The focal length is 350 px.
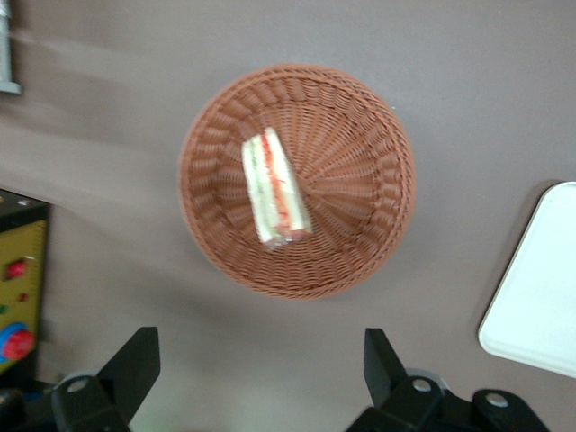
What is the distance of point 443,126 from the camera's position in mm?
450

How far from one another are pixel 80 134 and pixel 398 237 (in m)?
0.46

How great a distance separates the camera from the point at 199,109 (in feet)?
1.55

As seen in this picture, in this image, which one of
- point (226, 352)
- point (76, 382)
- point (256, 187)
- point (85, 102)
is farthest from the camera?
point (226, 352)

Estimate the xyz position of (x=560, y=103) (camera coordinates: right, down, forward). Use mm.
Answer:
(335, -145, 432)

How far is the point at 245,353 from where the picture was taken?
562mm

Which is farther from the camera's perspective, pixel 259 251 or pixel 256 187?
pixel 259 251

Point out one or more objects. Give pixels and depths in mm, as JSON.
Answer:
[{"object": "flat cream-beige rectangular tray", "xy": [540, 298], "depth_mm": 494}, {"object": "round reddish-brown woven wicker basket", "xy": [360, 135], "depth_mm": 451}]

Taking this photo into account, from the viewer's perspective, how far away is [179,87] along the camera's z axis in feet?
1.53

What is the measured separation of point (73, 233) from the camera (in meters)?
0.54

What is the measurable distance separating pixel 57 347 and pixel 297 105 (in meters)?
0.56

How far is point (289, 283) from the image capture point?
1.568 feet

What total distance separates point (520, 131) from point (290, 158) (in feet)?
0.97

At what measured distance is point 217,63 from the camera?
456 millimetres

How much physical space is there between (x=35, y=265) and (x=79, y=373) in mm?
213

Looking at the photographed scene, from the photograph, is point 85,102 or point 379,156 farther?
point 85,102

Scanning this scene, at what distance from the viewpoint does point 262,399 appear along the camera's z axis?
58.1 cm

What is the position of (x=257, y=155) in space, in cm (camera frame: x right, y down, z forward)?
(-4.0, -8.0, 42.7)
